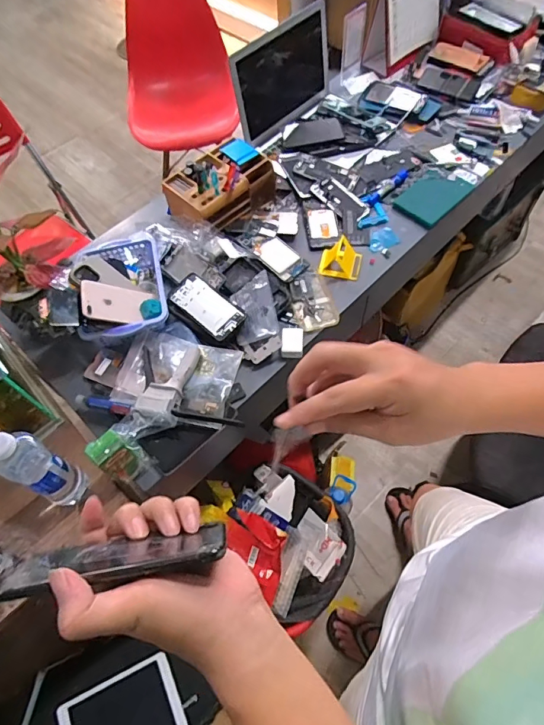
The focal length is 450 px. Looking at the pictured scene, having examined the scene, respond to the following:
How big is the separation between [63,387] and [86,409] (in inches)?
4.66

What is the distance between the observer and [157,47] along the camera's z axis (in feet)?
5.754

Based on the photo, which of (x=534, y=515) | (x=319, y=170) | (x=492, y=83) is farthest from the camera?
(x=492, y=83)

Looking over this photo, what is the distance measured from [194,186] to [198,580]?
825mm

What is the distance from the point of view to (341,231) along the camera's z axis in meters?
0.975

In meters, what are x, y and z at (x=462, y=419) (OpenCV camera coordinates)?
(0.147, 0.044, 0.347)

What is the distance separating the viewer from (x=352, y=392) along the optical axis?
33.2 cm

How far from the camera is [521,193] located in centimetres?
147.0

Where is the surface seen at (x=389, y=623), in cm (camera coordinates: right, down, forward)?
(12.7, 28.2, 48.6)

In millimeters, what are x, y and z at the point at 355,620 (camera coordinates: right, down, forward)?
(227, 698, 1215)

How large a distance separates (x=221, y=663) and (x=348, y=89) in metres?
1.392

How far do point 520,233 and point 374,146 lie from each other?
3.216ft

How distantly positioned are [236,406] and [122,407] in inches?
7.49

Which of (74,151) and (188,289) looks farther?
(74,151)

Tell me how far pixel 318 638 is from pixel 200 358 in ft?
2.845

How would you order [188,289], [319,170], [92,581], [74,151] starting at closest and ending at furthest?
[92,581] < [188,289] < [319,170] < [74,151]

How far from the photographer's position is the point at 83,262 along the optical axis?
2.768 ft

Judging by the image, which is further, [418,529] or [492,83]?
[492,83]

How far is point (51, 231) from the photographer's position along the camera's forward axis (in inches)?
54.21

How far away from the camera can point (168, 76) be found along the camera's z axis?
182.8 cm

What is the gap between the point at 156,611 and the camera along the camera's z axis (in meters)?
0.279

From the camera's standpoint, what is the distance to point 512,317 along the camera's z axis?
1.619m

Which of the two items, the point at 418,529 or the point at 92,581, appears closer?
the point at 92,581
